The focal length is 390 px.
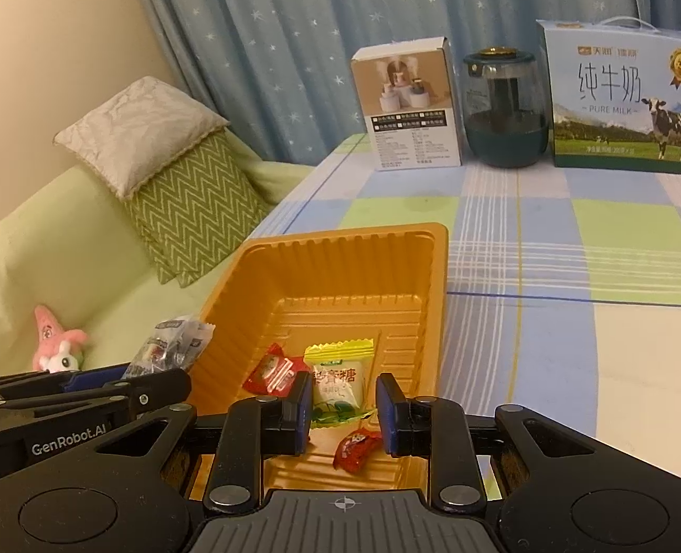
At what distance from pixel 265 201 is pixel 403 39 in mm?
732

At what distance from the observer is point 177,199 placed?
1.093 meters

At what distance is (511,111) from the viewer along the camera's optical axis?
469 millimetres

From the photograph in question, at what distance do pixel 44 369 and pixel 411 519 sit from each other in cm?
126.5

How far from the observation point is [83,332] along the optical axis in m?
1.025

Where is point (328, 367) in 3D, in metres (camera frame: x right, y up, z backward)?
(-0.005, -0.036, -0.151)

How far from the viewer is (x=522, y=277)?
35.5 centimetres

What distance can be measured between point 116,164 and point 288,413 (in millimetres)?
1136

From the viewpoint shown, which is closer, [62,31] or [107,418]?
[107,418]

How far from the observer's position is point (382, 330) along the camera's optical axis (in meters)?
0.357

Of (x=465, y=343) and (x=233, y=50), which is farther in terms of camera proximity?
(x=233, y=50)

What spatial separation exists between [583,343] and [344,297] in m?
0.235

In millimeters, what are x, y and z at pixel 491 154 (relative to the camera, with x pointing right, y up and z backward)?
(213, 174, -513)

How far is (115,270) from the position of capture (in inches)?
45.18

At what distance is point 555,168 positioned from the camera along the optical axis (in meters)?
0.486

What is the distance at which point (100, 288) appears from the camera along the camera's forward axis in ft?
3.690

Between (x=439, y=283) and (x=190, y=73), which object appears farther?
(x=190, y=73)

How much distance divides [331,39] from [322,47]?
0.042 meters

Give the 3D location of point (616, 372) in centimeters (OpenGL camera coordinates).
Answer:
(21.8, -7.4, -24.9)

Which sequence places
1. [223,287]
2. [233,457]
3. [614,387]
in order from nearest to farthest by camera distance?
[233,457]
[614,387]
[223,287]

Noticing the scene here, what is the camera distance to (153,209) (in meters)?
1.064

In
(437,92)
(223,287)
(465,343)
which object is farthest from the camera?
(437,92)

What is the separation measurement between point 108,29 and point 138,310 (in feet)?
3.586
